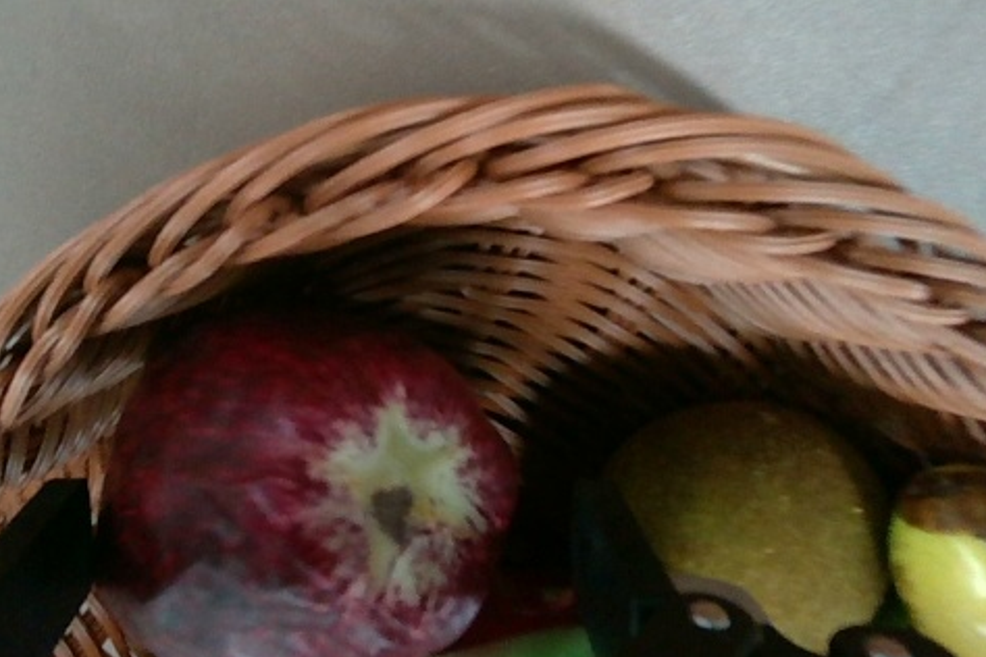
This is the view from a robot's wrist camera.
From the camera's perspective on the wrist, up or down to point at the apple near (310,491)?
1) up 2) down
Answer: 1
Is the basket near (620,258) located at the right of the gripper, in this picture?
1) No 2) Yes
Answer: 2
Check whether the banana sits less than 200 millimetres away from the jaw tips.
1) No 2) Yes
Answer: 2
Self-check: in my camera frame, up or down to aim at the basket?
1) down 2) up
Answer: 2
